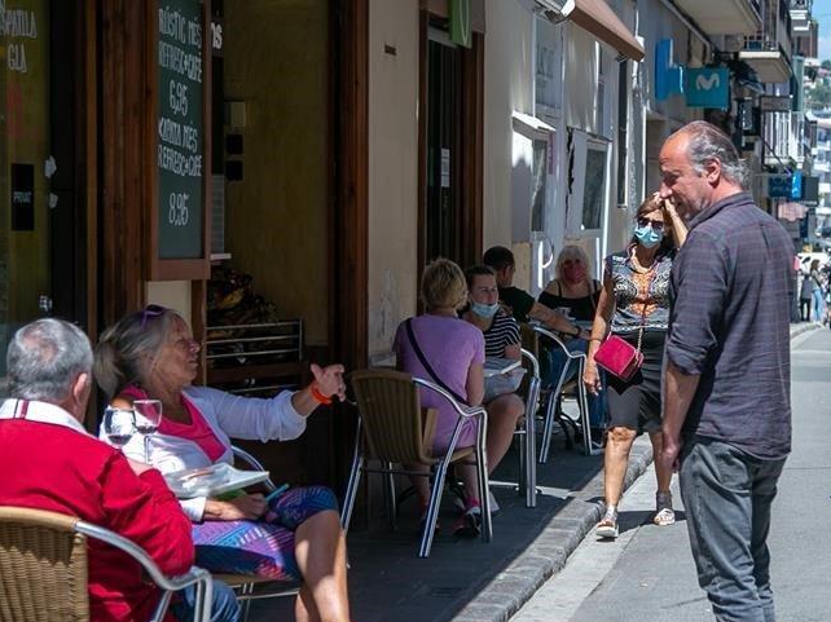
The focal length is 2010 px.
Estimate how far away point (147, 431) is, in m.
6.15
